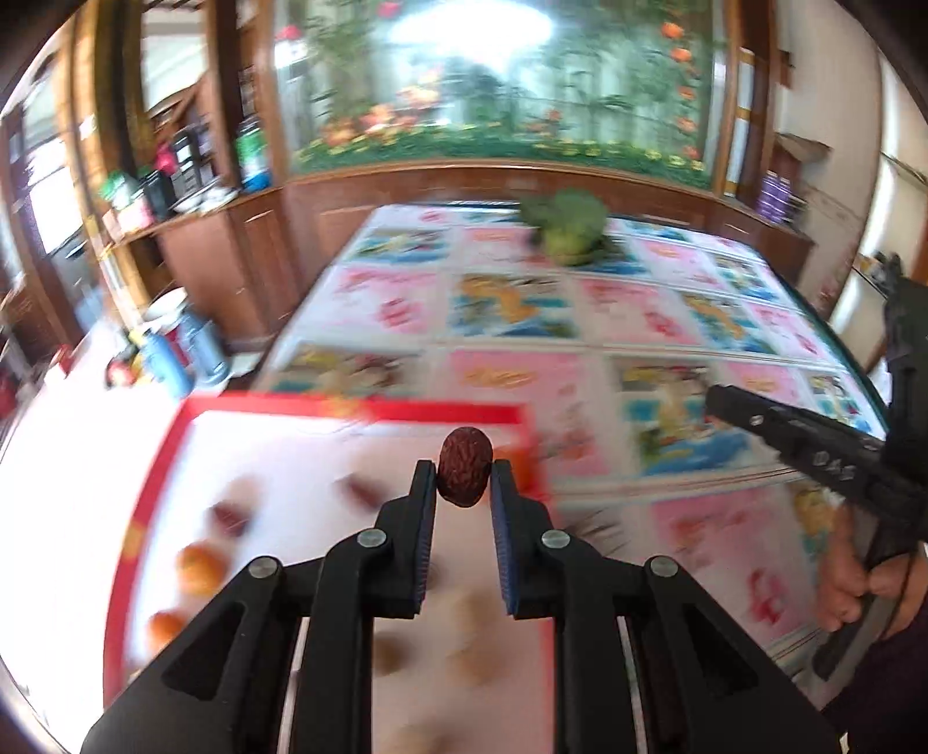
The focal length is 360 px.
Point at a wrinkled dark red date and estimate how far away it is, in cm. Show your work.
Location: (466, 467)
Endpoints: (454, 505), (474, 427)
Size in pixels = √((474 − 454)² + (505 − 427)²) = 81 px
True size ≈ 2.8 cm
Depth = focal length × true size ÷ size in pixels = 360 × 2.8 ÷ 81 = 12.4 cm
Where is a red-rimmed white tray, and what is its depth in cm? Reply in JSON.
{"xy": [348, 409], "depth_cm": 23.4}
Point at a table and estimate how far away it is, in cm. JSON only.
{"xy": [667, 302], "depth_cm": 38.9}
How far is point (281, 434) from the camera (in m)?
0.24
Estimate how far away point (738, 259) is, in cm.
50.1
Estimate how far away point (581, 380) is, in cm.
29.5
